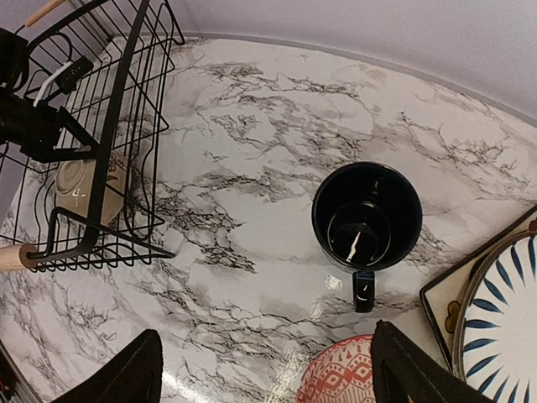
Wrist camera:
Operator: Horizontal direction for moving the mug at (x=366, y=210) to the striped plate at (x=482, y=365)? (left/right)
Robot: Right.
Operator: Please indicate whether the rack at (x=116, y=102) is to the right or left of the gripper jaws in the image.
Robot: Left.
Operator: If the robot picked up the rack at (x=116, y=102) and carried it over to the mug, would it move up or down in the image?
Robot: Down.
Operator: Is a 8 cm forward movement of the gripper going to undershoot the mug with the fingertips?
Robot: Yes.
